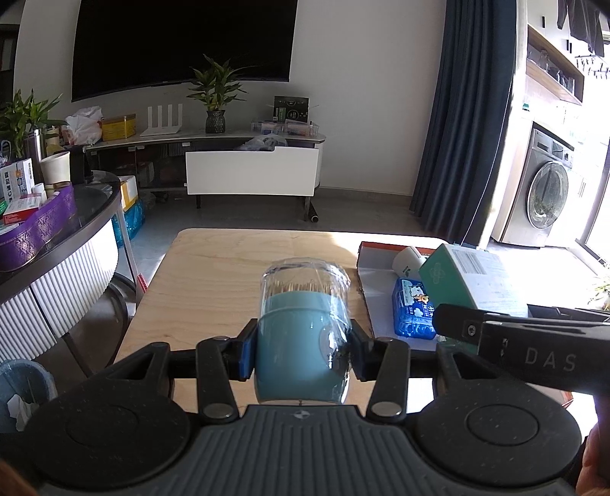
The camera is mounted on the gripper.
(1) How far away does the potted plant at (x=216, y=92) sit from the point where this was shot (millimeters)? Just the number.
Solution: 1151
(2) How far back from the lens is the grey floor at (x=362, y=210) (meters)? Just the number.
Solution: 1.662
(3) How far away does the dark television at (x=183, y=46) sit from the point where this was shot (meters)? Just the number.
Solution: 1.077
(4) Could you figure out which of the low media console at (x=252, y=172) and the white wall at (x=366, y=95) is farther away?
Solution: white wall
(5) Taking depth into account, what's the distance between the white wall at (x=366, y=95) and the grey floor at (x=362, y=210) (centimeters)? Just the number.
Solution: 68.9
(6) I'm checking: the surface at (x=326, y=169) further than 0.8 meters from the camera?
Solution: Yes.
